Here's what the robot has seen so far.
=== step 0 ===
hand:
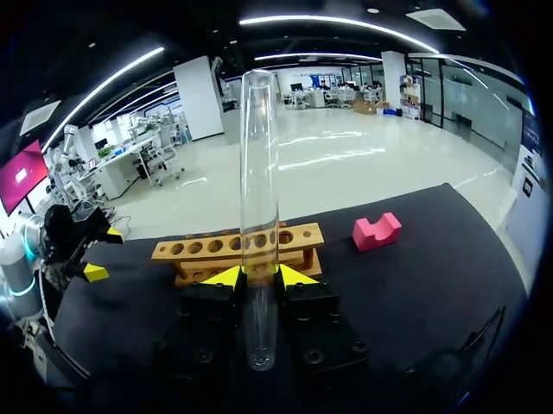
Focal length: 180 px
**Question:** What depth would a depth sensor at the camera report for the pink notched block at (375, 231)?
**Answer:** around 0.8 feet

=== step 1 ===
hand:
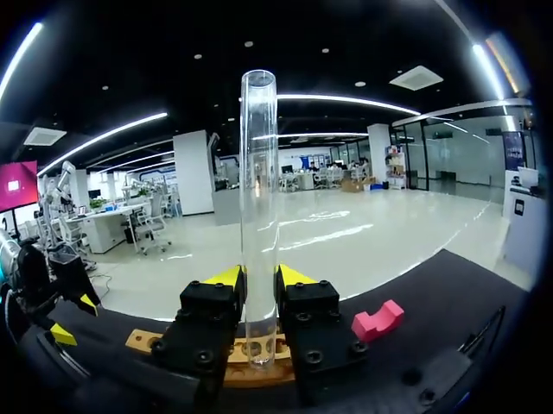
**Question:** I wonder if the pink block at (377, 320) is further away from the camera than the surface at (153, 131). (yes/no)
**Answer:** no

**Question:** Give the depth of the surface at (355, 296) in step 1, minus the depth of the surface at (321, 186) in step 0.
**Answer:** -5.4 feet

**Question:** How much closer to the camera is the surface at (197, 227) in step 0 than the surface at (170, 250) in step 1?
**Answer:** 3.0 feet

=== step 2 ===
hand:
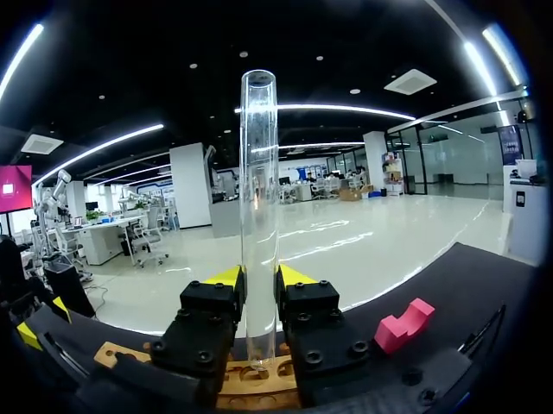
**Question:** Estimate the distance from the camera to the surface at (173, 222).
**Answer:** around 15.6 feet

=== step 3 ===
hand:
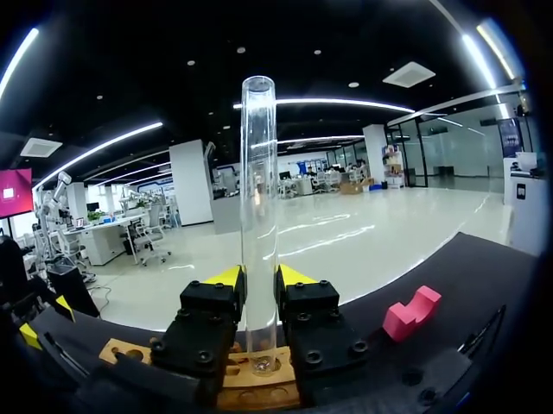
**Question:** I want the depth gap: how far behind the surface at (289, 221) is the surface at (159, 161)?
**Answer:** around 4.2 feet

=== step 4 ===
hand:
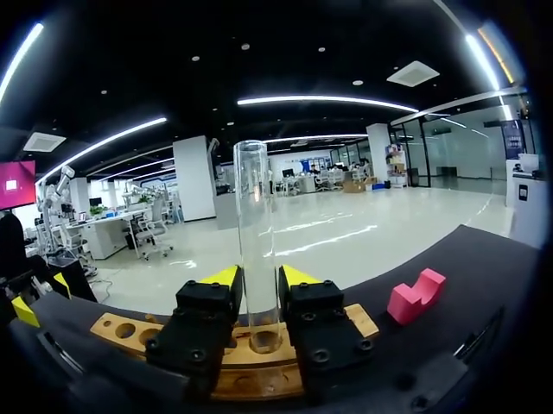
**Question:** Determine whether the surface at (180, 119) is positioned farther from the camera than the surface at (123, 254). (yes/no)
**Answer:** yes

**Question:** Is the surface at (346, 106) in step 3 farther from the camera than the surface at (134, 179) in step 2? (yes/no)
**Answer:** no

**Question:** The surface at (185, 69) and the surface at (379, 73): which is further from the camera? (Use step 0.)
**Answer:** the surface at (379, 73)

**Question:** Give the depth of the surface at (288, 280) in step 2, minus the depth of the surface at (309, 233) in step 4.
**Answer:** -8.8 feet

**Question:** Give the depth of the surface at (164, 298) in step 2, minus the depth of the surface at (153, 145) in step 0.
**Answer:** -4.6 feet

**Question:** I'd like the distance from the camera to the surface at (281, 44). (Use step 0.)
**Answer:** around 12.7 feet

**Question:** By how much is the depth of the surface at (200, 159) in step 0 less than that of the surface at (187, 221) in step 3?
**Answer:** 4.3 feet

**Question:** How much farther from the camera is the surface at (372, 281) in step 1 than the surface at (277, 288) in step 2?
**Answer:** 4.2 feet

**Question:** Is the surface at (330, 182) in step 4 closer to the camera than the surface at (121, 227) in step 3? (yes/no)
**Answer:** no

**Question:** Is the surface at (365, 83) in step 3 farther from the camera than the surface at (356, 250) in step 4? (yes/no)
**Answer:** yes

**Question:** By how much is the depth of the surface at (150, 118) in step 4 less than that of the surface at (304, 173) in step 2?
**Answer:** 8.1 feet

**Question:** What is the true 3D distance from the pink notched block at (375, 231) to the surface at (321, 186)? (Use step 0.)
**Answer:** around 5.7 feet

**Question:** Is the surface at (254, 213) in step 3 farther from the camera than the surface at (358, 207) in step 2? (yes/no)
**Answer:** no

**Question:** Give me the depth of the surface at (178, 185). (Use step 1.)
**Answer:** around 15.3 feet

